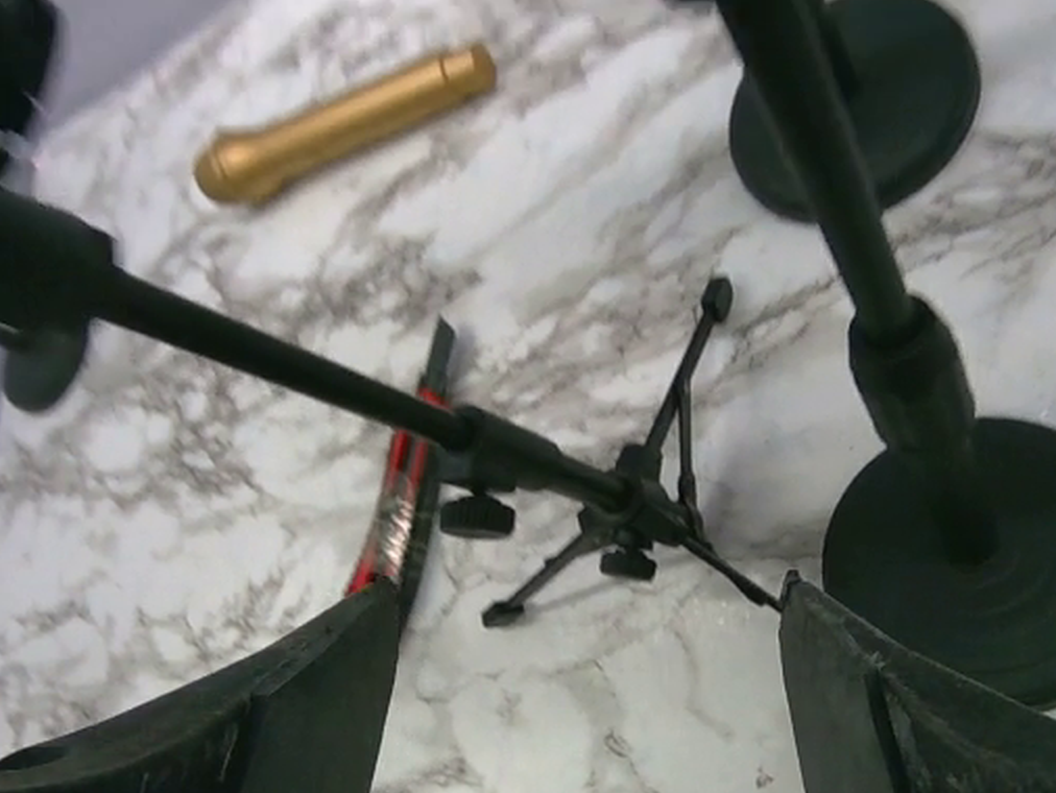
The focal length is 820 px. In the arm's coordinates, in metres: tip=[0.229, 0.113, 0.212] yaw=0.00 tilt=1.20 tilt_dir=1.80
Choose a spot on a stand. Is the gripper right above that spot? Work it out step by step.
Stand: pixel (900, 55)
Going straight down, the gripper lands at: (868, 664)
Error right in the image: about 0.042 m
Error up in the image: about 0.251 m
Image right, in the arm's axes = (cos(yaw), sin(yaw)) = (cos(0.00), sin(0.00)) = (1.000, 0.000)
Image up, in the arm's axes = (-sin(yaw), cos(yaw)) = (0.000, 1.000)
Move = error right * image right + error up * image up = 0.042 * (1.000, 0.000) + 0.251 * (0.000, 1.000) = (0.042, 0.251) m
New position = tip + move = (0.229, 0.113) + (0.042, 0.251) = (0.271, 0.364) m
Length of the move = sqrt(0.042^2 + 0.251^2) = 0.254 m
Lined up (within 0.02 m)? 0.254 >= 0.02, so no
